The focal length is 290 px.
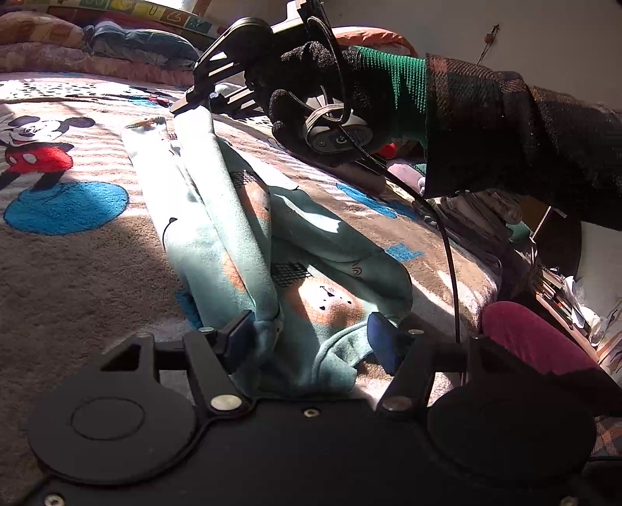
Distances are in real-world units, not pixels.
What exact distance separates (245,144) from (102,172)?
0.335 metres

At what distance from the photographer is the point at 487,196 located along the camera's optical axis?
23.20 inches

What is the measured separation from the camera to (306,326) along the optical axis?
17.3 cm

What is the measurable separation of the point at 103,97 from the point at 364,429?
2.407ft

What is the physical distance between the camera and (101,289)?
0.127 metres

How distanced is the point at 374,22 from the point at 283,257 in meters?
1.808

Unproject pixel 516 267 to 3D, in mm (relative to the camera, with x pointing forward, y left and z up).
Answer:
(657, -562, -45)

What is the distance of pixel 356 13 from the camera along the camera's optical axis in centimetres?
137.5

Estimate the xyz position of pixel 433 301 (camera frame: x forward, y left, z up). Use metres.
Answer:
(0.306, -0.137, -0.057)

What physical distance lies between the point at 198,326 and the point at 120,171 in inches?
7.67

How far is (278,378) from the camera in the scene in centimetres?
13.6

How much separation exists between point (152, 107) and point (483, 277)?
79.7cm

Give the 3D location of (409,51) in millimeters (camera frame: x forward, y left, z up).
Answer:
(949, -404, 832)

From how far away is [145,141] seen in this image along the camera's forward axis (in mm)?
276

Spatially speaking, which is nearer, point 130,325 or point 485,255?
point 130,325

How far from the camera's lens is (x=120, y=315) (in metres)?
0.123

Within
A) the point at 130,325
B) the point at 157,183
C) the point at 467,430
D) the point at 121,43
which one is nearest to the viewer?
the point at 467,430

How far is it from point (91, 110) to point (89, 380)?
52.5cm

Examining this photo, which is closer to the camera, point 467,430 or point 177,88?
point 467,430

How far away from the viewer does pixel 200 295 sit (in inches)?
5.92

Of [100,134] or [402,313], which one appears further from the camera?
[100,134]

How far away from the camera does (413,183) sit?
883mm

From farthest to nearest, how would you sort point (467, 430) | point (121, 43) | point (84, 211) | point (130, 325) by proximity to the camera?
1. point (121, 43)
2. point (84, 211)
3. point (130, 325)
4. point (467, 430)
